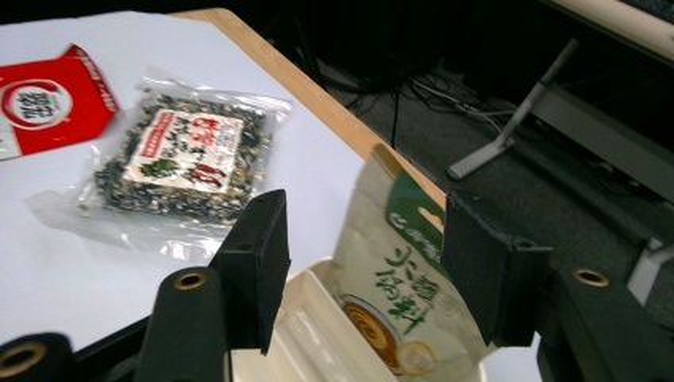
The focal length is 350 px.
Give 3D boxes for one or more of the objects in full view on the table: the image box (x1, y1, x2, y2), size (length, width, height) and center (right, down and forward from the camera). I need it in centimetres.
clear bag of grains: [79, 80, 291, 226]; [20.8, 17.3, 1.9]; [-15.7, -5.2, 39.6] cm

